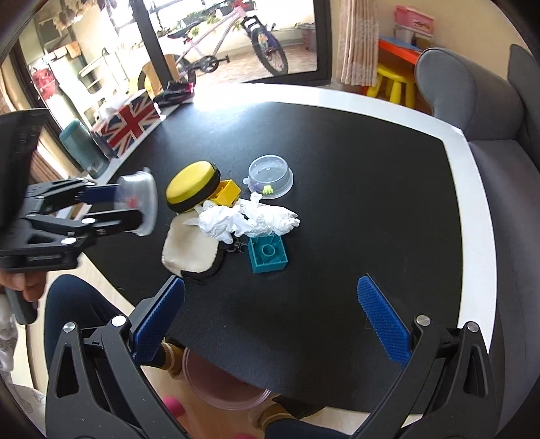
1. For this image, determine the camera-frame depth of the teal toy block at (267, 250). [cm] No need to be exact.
Approx. 20 cm.
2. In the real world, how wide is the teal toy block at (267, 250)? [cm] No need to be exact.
Approx. 3 cm.
